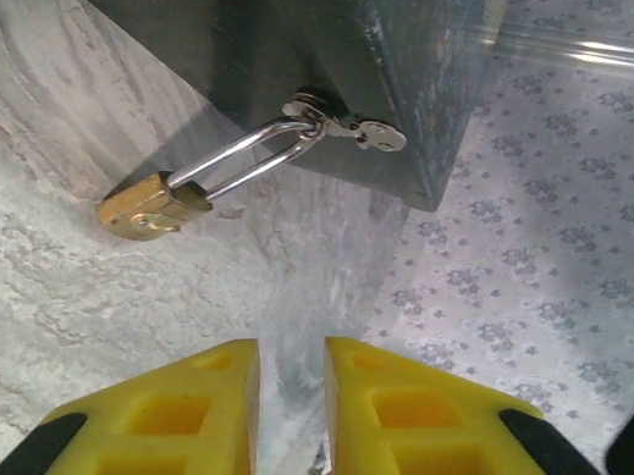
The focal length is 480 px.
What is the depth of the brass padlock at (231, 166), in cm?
15.2
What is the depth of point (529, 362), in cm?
65.2
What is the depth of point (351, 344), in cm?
8.4
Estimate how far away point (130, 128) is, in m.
0.158
